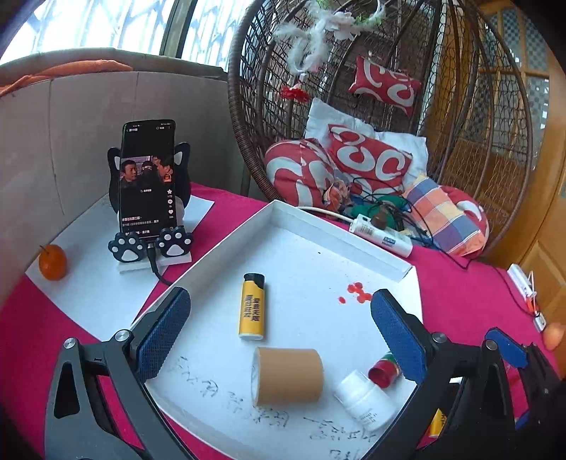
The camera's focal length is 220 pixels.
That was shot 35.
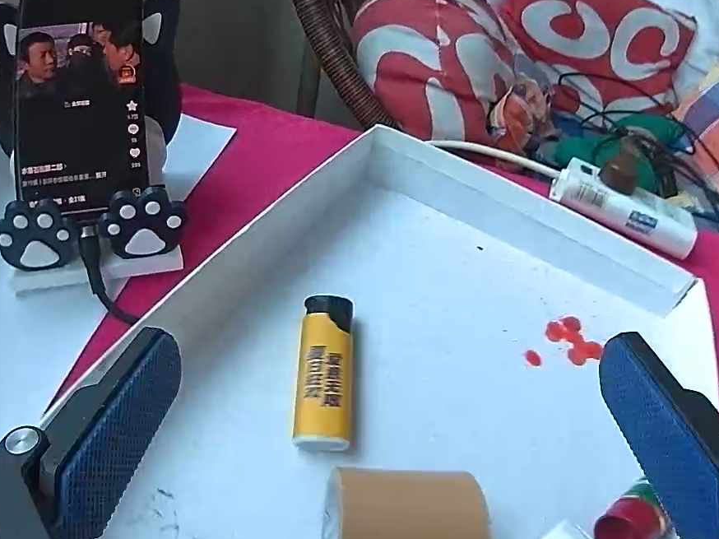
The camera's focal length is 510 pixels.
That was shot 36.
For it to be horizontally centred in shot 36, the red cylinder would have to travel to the left.
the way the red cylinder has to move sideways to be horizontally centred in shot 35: left.
